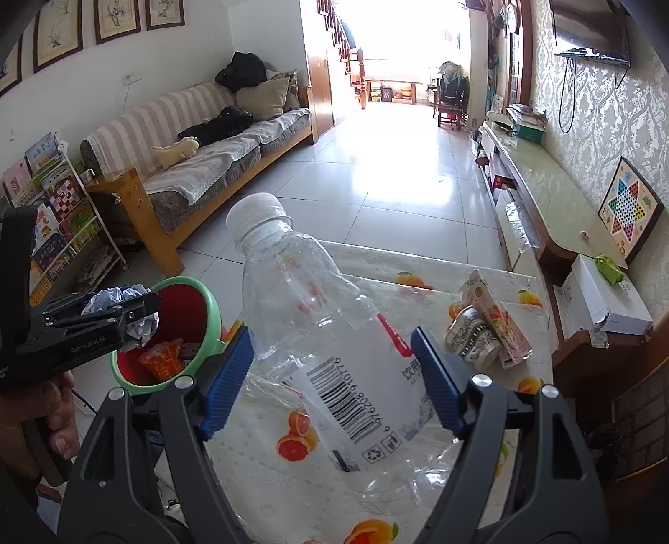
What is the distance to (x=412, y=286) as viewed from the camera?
432 millimetres

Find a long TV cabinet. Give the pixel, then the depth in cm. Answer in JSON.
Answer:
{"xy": [544, 188], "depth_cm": 75.8}

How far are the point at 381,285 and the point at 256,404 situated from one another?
0.923 feet

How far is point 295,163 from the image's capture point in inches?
78.57

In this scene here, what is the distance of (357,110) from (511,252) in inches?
137.23

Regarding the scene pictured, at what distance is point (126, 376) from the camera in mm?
309

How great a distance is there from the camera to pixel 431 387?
83mm

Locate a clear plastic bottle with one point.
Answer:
(318, 310)

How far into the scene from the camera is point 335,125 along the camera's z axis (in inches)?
110.76

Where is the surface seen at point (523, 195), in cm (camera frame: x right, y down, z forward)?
(79.9, -27.9, 83.3)

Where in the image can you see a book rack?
(63, 234)

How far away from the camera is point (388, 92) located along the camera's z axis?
4.027 meters

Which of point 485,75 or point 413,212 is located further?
point 485,75

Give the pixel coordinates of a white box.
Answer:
(602, 301)

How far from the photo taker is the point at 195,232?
4.607 ft

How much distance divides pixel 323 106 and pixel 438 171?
146.5cm

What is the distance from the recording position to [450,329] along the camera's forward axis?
0.339 meters

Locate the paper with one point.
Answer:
(121, 297)

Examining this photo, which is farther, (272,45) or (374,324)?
(272,45)

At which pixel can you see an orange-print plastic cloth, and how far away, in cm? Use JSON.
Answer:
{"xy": [418, 276], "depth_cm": 44.7}

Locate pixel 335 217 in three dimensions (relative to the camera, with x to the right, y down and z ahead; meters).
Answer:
(0.013, -0.243, 1.380)

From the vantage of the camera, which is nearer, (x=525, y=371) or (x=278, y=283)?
(x=278, y=283)

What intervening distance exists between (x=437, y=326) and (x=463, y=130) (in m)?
3.196
